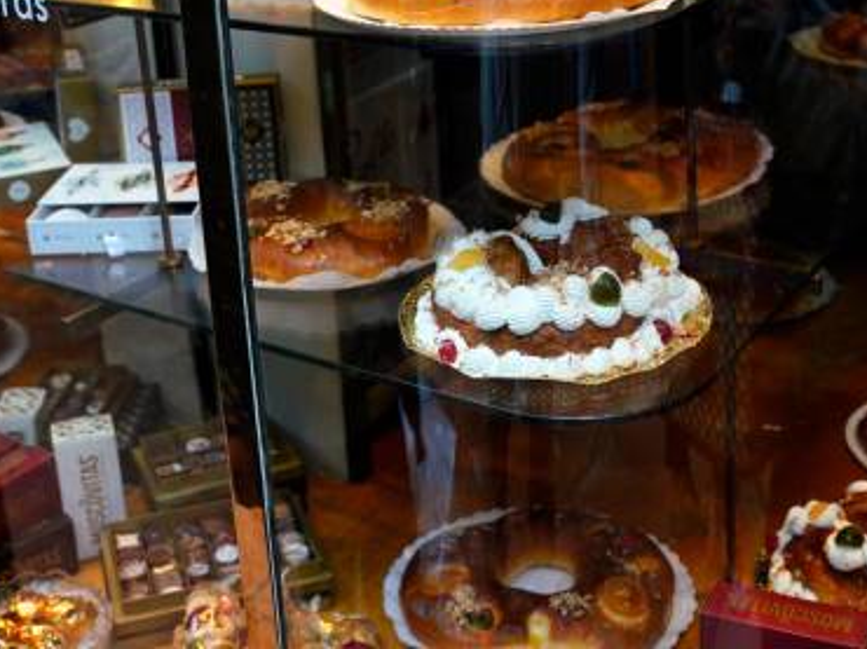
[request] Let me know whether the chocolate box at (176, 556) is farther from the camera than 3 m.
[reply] no
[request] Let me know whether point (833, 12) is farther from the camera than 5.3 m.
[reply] no
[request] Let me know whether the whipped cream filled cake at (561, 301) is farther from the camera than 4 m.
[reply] no
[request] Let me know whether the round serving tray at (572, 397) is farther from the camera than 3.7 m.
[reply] no
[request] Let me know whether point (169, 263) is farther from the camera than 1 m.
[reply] yes
